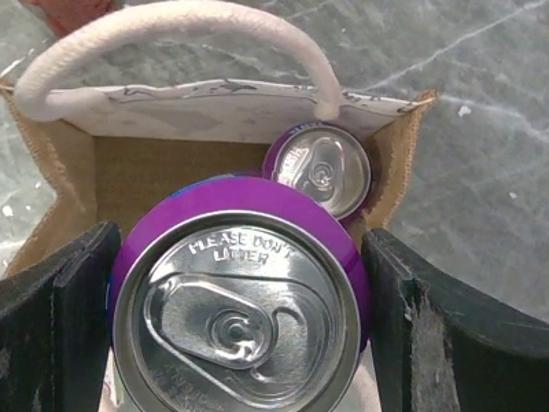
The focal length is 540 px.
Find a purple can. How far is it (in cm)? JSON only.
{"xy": [320, 166], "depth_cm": 30.1}
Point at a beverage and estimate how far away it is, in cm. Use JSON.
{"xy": [236, 319], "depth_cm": 11.9}
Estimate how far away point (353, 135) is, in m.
0.325
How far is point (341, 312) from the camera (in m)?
0.122
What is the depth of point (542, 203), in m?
0.424
